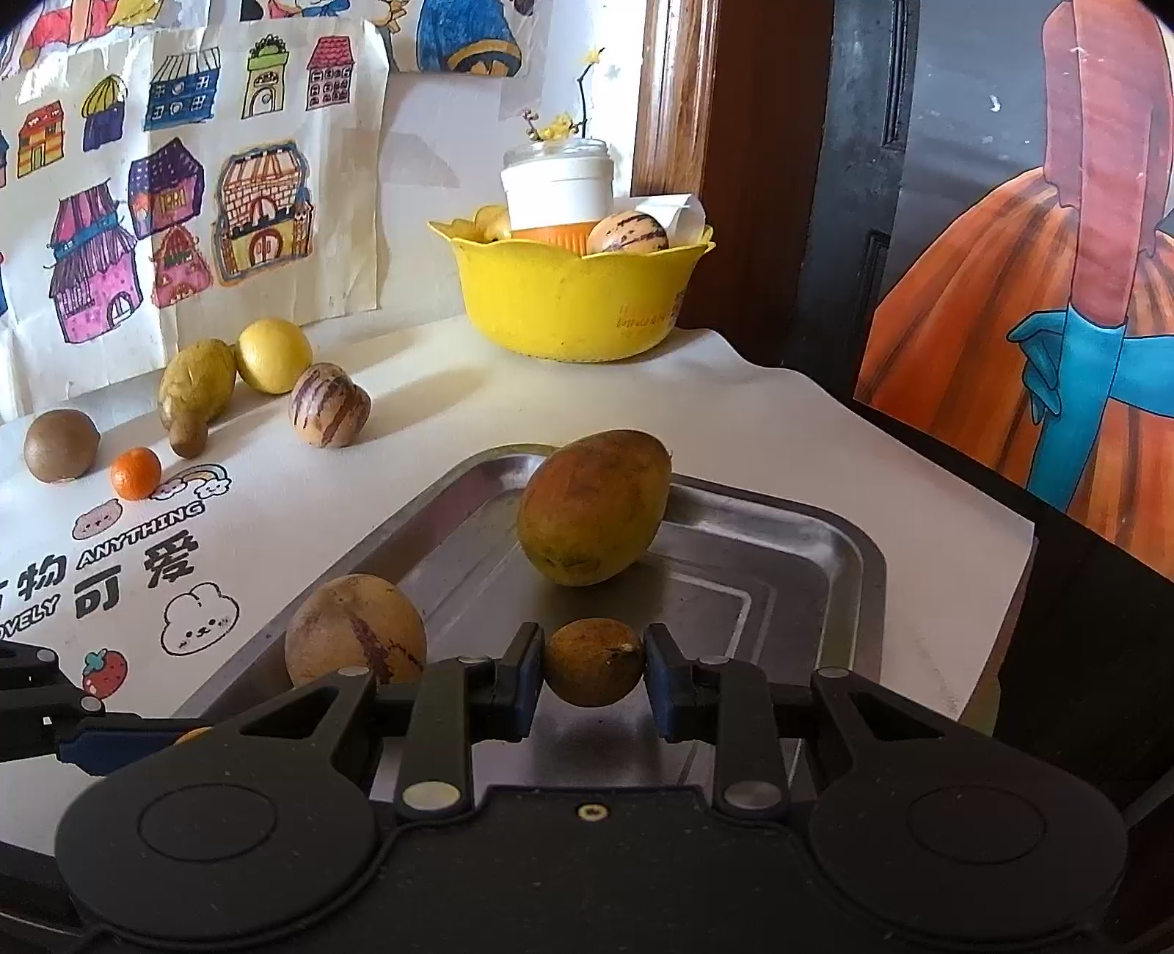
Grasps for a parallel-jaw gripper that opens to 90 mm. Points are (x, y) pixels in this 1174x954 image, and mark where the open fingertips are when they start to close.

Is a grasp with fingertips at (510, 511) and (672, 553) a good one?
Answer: Yes

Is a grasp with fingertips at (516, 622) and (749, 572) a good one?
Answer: No

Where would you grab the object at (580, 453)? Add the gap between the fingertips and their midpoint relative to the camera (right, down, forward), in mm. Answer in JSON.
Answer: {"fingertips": [[496, 506], [692, 543]], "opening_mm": 79, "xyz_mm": [-1, 7, 213]}

